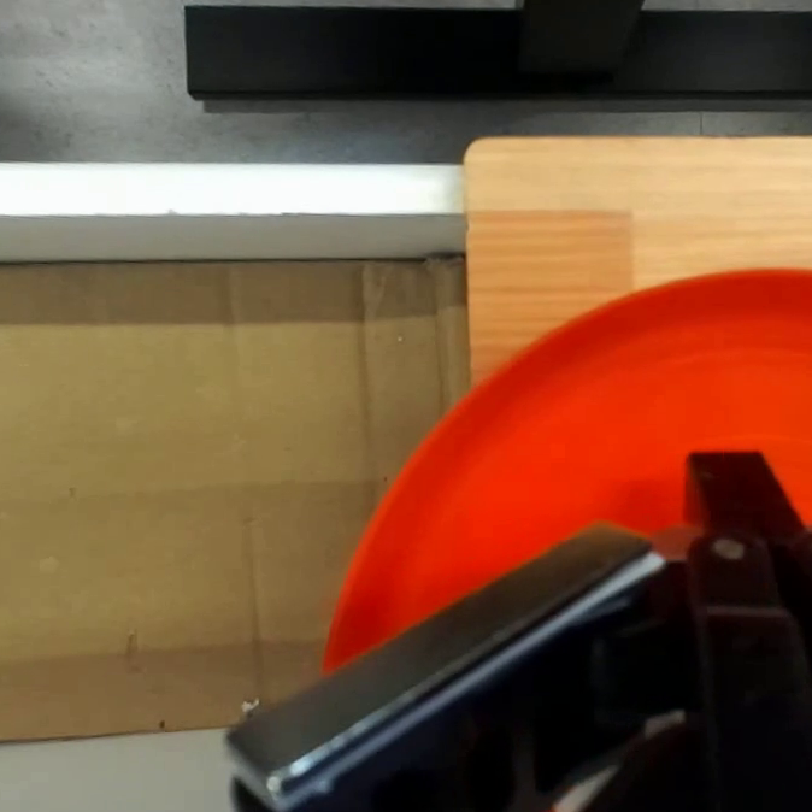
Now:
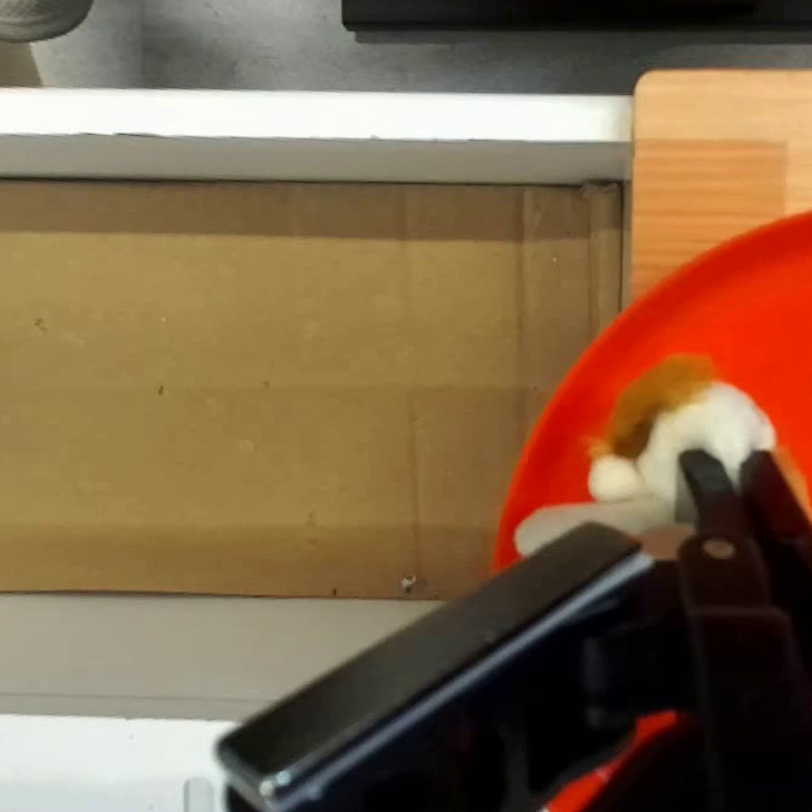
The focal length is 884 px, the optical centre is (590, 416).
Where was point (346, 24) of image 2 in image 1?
[192, 94]
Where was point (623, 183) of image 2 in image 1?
[464, 257]
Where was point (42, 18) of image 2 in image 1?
out of view
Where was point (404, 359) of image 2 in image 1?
[234, 455]
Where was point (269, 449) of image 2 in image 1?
[76, 566]
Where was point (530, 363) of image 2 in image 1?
[378, 451]
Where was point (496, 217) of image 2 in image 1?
[334, 295]
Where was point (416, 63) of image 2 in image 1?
[269, 133]
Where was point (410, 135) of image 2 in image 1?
[216, 211]
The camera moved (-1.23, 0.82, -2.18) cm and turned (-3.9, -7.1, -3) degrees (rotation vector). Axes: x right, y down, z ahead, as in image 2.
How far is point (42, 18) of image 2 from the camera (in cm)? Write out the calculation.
Match in image 1: out of view, so can't triangulate
Estimated depth: about 60.0 cm
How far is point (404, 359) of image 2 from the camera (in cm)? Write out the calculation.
Match in image 1: (234, 455)
Lens distortion: small
Without the rotation = (234, 455) rotated by (3.9, 7.1, 3) degrees = (356, 379)
Disparity in x = 356 - 404 = -48 px
Pixels from centre = 356 - 590 = -234 px
Depth = (focal length * move right - pixels from centre * move ahead) / disparity = (884 * (-1.23) - (-234) * (-2.18)) / (-48) = (-1087.32 - 510.12) / (-48) = -1597.44 / (-48) = 33.3 cm
